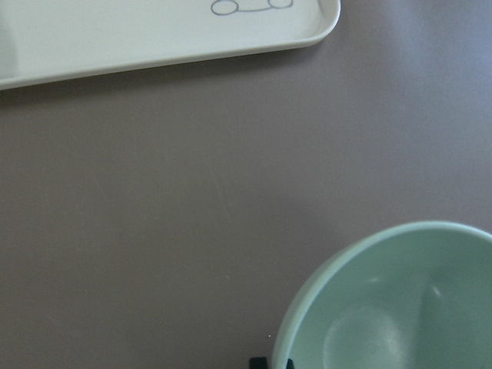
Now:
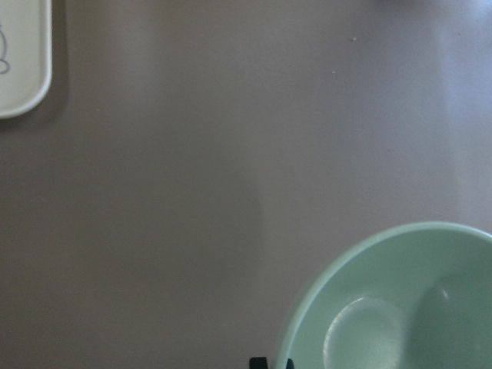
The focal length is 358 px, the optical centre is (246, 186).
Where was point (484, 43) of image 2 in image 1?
out of view
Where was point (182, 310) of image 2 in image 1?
out of view
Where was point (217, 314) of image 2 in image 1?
out of view
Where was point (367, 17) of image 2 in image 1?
out of view
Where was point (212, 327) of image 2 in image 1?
out of view
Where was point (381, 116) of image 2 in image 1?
out of view
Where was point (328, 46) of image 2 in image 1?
out of view
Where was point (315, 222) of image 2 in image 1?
out of view
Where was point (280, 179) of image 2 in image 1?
out of view
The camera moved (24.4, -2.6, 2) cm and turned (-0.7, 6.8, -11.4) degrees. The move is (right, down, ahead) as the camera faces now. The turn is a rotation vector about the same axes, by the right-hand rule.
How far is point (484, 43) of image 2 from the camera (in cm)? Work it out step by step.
Match in image 1: out of view, so can't triangulate
Depth: about 41.9 cm
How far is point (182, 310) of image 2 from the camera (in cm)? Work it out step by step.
Match in image 1: out of view, so can't triangulate
Depth: about 26.6 cm
